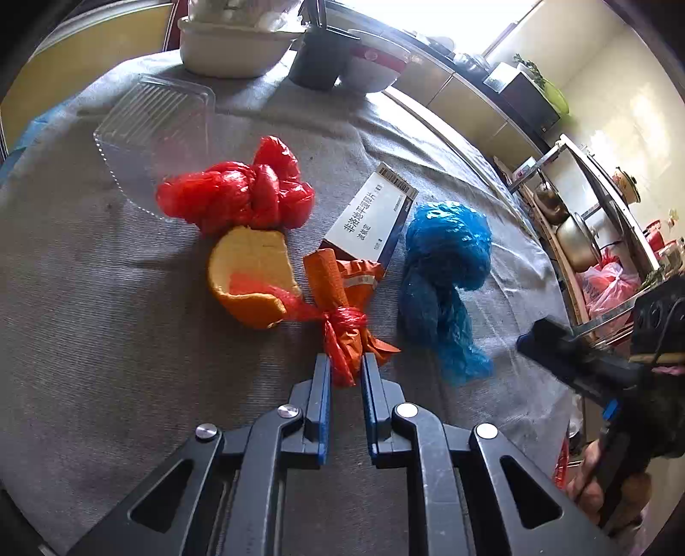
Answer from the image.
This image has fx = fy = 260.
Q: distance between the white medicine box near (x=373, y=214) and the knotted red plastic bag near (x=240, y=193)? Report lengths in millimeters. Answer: 103 mm
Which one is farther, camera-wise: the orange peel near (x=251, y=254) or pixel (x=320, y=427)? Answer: the orange peel near (x=251, y=254)
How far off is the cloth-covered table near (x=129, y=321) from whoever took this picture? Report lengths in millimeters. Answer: 102 mm
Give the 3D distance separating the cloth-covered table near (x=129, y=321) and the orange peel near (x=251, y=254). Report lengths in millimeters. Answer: 77 mm
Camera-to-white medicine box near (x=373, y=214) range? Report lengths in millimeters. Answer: 189 mm
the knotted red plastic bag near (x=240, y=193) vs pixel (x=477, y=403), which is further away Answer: pixel (x=477, y=403)
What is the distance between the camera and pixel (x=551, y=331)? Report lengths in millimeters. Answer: 111 mm
